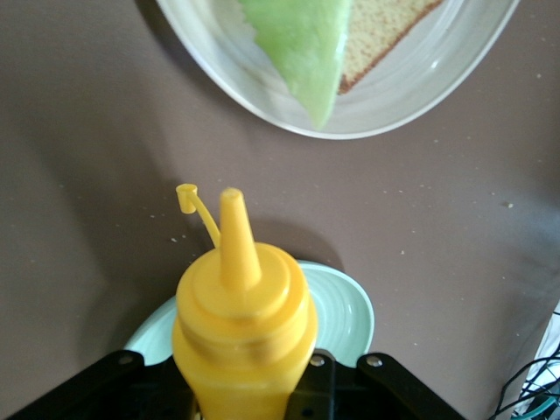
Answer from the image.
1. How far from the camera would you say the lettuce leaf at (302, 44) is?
11.7 cm from the camera.
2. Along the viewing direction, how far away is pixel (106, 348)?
21.3 cm or so.
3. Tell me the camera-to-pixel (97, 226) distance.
I'd say 17.8 cm.
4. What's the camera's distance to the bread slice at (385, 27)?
Maybe 16.6 cm.
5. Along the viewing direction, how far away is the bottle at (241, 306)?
It's 9.0 cm away.
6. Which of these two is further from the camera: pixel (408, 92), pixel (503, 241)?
It's pixel (503, 241).
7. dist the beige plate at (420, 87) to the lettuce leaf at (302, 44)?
approx 10.8 cm
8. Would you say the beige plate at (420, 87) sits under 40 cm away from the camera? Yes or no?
yes
